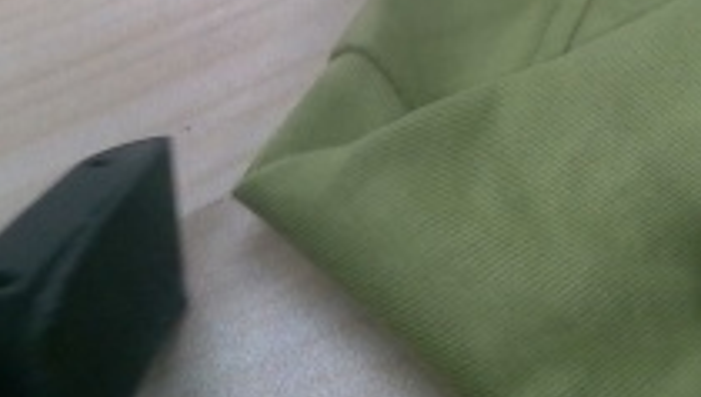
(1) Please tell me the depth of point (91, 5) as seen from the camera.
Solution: 12.5 centimetres
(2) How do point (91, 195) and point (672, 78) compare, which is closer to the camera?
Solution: point (91, 195)
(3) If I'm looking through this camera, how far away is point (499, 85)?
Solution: 9.8 centimetres
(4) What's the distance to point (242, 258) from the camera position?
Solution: 10.7 centimetres
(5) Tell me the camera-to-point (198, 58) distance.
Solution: 12.1 centimetres
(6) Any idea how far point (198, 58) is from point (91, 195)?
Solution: 5.0 centimetres
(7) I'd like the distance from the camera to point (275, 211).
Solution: 9.0 centimetres
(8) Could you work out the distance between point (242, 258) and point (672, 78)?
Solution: 6.7 centimetres
